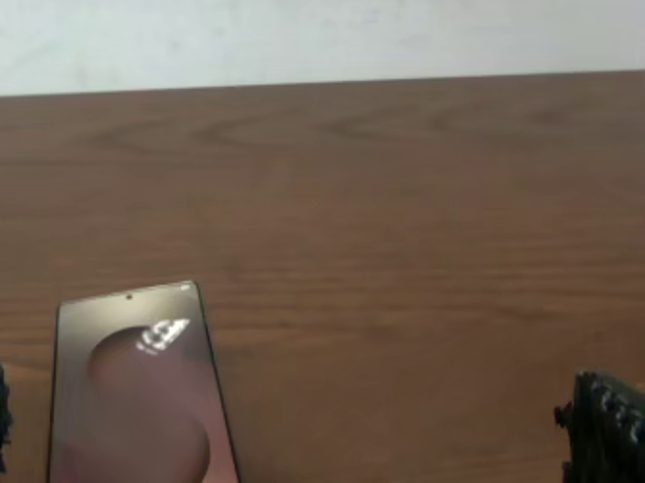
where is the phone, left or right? Left.
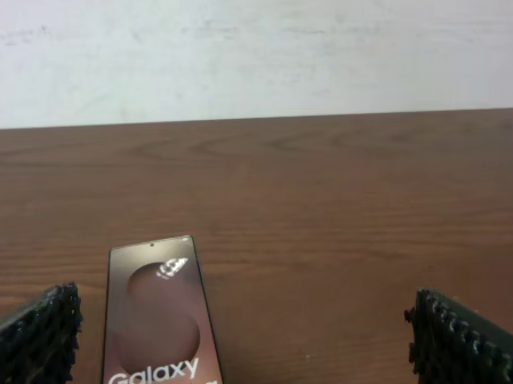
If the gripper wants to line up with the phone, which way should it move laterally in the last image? Left.
